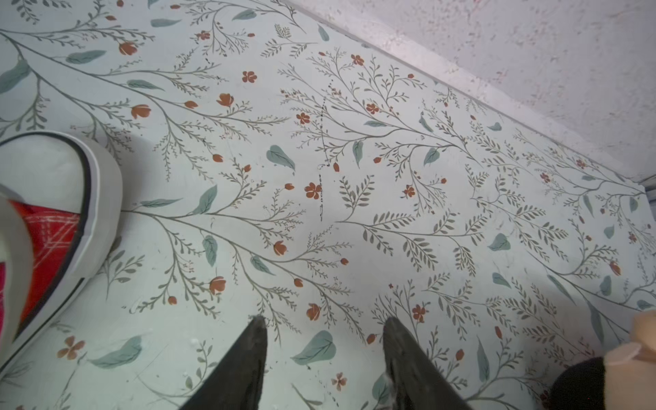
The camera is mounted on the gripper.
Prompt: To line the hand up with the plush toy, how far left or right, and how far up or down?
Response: 213mm to the right, then 120mm down

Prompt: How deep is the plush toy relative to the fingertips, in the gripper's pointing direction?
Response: About 45mm

